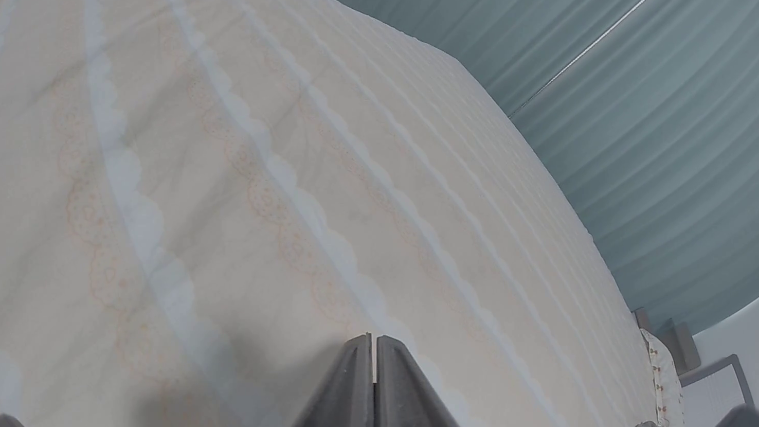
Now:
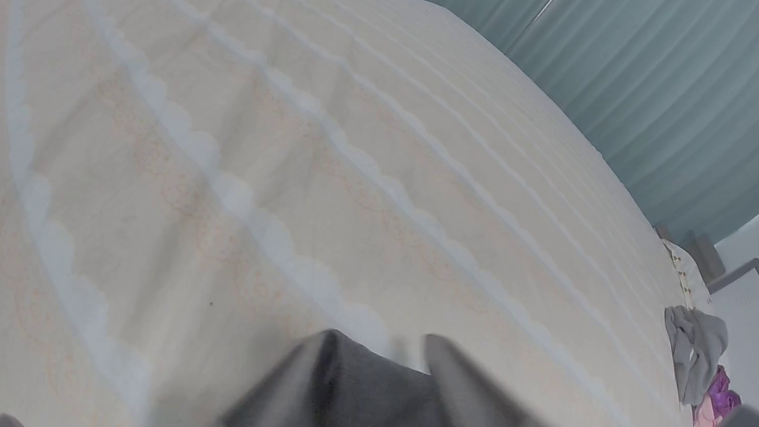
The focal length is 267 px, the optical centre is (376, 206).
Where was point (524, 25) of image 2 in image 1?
[535, 89]
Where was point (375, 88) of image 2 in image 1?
[296, 186]
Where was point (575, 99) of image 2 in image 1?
[575, 172]
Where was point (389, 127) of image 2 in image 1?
[290, 270]
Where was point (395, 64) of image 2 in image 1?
[354, 137]
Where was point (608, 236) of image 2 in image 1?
[592, 366]
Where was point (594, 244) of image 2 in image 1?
[574, 389]
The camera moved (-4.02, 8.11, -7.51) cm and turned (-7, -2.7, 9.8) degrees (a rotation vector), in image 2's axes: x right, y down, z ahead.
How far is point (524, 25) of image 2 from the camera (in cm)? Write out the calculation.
In image 1: (535, 89)
Lens distortion: too large to triangulate
Depth by eye ≈ 106.0 cm
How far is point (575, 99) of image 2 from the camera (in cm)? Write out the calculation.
In image 1: (575, 172)
Lens distortion: too large to triangulate
Depth by eye ≈ 110.2 cm
